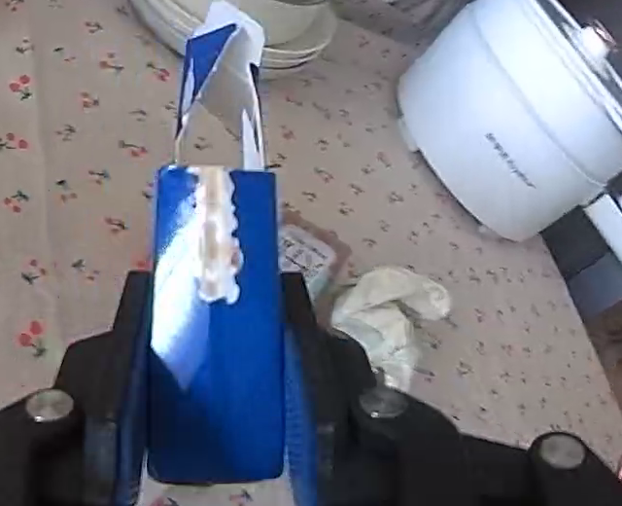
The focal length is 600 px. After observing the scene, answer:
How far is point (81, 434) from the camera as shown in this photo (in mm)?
75

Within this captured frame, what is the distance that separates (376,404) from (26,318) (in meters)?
0.214

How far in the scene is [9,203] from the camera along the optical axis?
10.42 inches

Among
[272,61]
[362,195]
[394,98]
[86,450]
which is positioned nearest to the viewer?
[86,450]

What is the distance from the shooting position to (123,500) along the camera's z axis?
72mm

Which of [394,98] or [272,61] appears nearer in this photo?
[272,61]

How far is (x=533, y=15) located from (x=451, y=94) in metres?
0.103

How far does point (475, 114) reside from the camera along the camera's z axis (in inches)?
19.11

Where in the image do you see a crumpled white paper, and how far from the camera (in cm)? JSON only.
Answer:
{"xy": [386, 313], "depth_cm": 33.8}

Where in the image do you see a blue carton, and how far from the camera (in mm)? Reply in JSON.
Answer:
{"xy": [216, 377], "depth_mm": 104}

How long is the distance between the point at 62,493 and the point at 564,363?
546 millimetres

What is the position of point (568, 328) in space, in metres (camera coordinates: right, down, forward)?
(0.266, 0.086, 0.577)

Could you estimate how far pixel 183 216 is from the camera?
11.2cm

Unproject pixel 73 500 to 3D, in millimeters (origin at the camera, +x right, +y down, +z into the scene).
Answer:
(-28, 32, 67)

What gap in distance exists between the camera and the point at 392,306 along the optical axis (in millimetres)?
343

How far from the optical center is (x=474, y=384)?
42.2 cm

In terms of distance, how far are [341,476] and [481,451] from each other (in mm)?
21

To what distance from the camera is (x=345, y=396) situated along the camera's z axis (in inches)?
3.39

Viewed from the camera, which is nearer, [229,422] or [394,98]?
[229,422]
